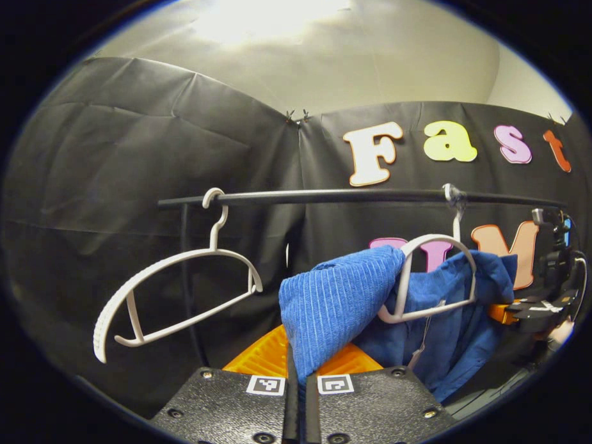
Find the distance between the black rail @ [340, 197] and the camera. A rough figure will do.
23 cm.
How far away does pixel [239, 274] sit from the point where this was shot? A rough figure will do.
62 cm.
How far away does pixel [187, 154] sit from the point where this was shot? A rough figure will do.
51 cm.
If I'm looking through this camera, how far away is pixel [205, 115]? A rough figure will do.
54 cm.
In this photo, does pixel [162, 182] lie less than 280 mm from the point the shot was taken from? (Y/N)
N.
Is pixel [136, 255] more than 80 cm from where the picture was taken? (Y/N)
N.
